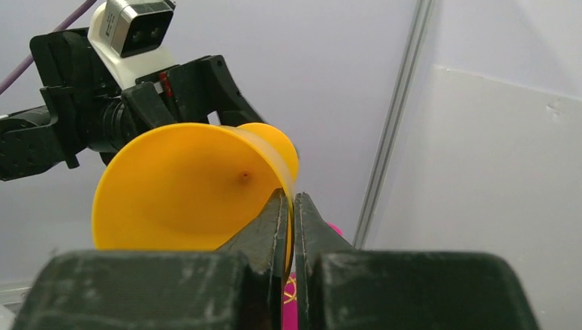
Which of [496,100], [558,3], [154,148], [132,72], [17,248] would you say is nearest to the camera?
[154,148]

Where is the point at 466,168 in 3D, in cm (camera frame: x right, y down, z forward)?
(38.3, 0.8, 69.6)

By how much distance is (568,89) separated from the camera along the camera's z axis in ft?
1.71

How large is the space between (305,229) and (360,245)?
3.272ft

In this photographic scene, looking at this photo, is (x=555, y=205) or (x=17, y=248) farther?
(x=17, y=248)

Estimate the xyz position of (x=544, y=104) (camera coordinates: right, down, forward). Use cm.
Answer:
(44.4, -10.7, 55.3)

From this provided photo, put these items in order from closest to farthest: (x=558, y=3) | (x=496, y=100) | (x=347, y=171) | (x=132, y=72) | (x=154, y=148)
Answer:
(x=154, y=148) → (x=132, y=72) → (x=558, y=3) → (x=496, y=100) → (x=347, y=171)

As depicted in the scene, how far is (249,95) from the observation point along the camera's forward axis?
2.424ft

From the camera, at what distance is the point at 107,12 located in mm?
238

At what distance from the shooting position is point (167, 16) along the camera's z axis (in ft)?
0.83

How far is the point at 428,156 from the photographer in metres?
0.80

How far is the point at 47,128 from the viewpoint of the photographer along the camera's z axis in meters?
0.29

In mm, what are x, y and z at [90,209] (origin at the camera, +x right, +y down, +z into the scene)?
(-441, 97, 719)

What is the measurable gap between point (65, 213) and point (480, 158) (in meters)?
0.89

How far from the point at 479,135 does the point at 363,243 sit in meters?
0.51

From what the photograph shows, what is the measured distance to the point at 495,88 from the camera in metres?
0.64

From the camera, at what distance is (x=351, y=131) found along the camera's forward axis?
87.3 centimetres

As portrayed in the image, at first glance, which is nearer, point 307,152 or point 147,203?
point 147,203

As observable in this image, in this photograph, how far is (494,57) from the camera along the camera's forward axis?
635 mm

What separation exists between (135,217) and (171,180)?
22 millimetres

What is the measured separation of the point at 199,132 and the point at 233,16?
60.1 cm

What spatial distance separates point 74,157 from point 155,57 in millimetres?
131

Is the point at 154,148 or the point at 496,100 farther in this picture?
the point at 496,100
